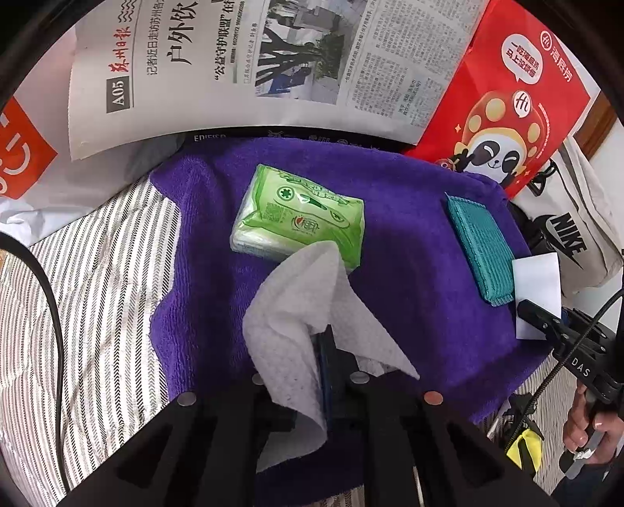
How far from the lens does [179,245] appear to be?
103 millimetres

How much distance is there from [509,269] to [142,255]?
0.32m

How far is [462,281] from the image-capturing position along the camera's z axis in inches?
6.89

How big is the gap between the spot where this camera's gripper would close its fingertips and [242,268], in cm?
5.3

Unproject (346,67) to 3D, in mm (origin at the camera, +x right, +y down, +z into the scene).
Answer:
(26, -140, 119)

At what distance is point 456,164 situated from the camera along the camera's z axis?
20.4 centimetres

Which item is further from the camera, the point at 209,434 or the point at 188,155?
the point at 188,155

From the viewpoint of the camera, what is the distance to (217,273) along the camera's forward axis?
12.0 centimetres

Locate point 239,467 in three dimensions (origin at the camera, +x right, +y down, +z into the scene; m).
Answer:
(-0.017, 0.048, 0.042)

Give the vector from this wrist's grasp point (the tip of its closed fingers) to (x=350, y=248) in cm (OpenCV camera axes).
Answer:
(2.3, -4.7, 0.1)

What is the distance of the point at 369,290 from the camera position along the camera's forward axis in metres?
0.15

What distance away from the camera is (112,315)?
0.359 ft

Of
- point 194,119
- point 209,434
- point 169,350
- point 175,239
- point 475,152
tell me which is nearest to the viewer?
point 209,434

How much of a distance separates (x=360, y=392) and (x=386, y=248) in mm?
119

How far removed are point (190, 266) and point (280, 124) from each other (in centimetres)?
11.5

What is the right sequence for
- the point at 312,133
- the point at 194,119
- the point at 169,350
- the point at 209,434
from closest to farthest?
the point at 209,434 < the point at 169,350 < the point at 194,119 < the point at 312,133

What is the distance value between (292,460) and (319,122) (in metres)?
0.22

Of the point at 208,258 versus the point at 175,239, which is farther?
the point at 175,239

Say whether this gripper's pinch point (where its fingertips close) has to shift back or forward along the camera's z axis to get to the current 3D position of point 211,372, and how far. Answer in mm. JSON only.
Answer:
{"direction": "back", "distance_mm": 39}

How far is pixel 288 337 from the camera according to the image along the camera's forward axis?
0.308 ft

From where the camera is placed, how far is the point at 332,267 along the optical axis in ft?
0.38

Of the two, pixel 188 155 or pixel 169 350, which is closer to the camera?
pixel 169 350

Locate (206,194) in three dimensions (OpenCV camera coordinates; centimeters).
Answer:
(-5.7, -4.3, 12.1)

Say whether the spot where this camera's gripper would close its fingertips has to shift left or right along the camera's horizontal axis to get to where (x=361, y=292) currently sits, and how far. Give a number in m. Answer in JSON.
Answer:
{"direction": "right", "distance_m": 0.034}

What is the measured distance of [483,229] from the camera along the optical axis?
193mm

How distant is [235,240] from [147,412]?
0.11 m

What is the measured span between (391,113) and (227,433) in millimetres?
221
